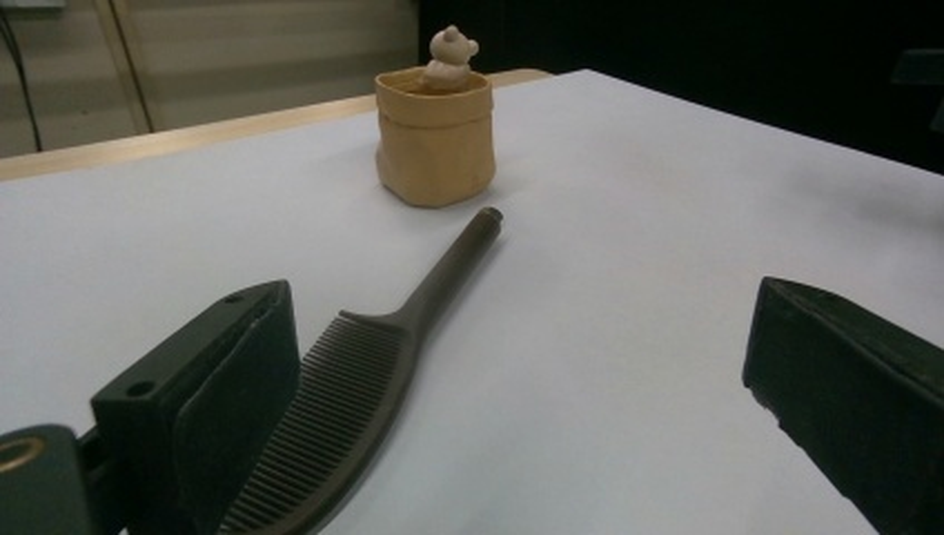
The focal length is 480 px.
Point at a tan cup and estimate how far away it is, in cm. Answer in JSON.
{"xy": [437, 150], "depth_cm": 30.4}
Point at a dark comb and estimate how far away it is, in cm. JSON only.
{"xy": [359, 364], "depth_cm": 20.5}
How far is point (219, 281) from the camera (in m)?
0.252
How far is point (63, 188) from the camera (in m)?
0.312
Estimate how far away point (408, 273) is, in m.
0.273
